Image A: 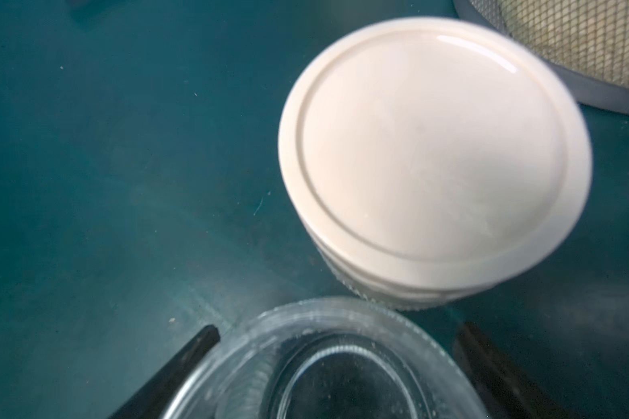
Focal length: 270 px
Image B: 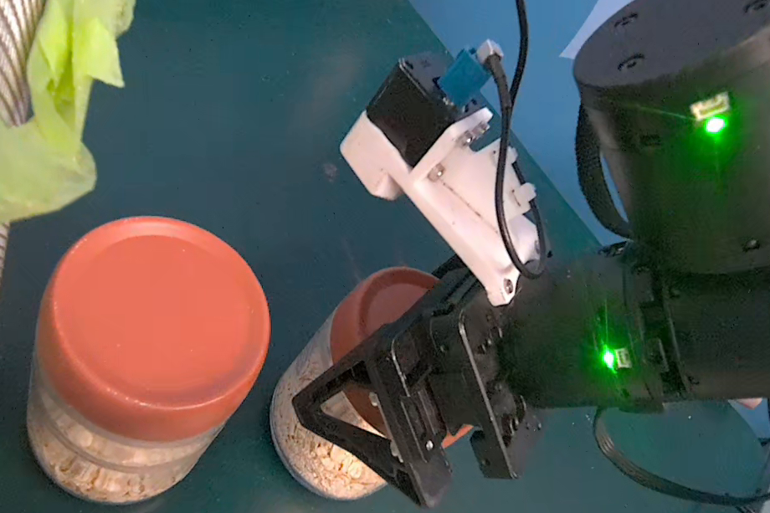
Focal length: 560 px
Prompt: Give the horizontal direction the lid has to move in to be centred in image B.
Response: right

